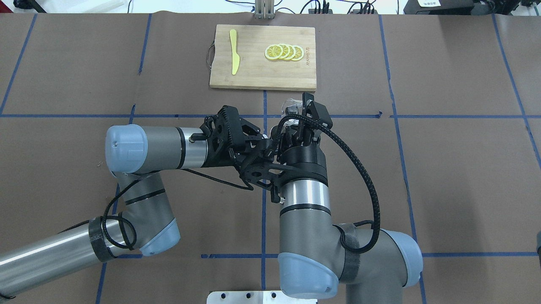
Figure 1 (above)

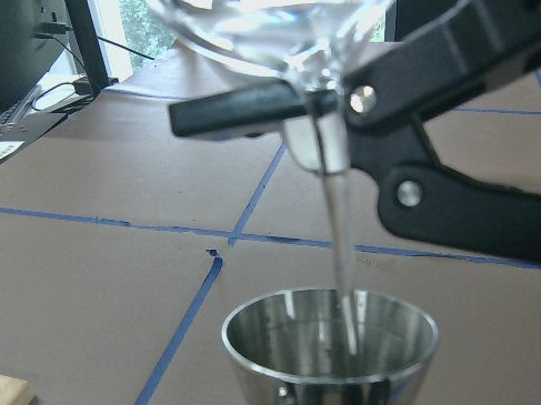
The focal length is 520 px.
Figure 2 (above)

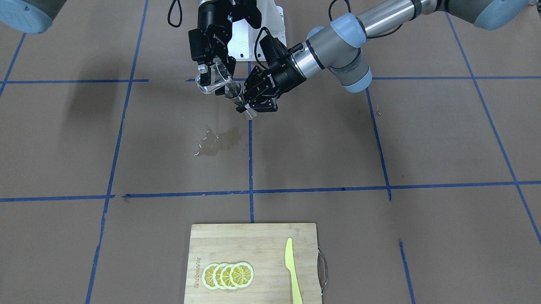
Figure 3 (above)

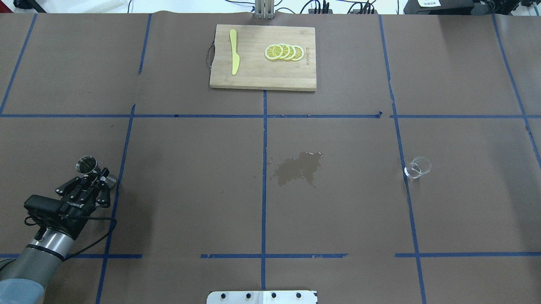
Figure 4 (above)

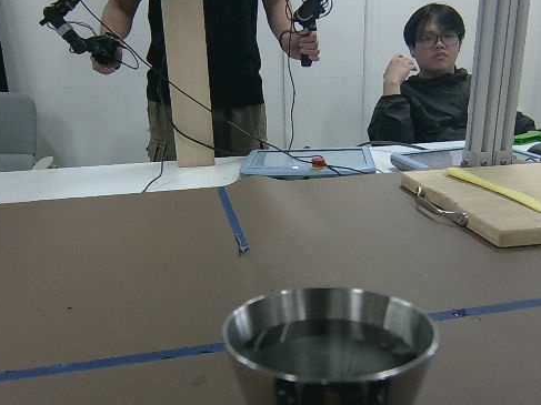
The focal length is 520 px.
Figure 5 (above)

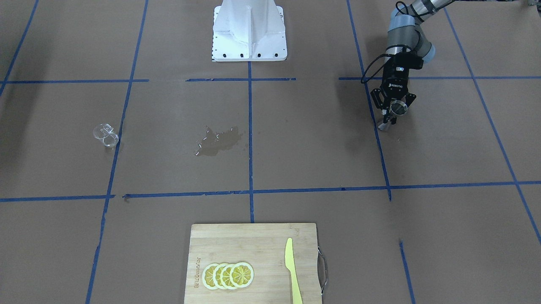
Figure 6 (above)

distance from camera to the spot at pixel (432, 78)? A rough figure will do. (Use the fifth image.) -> approximately 186 cm
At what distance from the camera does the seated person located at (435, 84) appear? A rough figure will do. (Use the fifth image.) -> approximately 183 cm
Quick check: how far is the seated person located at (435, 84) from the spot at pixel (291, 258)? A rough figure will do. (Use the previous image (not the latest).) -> approximately 154 cm
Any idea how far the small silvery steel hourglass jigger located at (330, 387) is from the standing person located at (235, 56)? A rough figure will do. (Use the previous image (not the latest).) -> approximately 156 cm
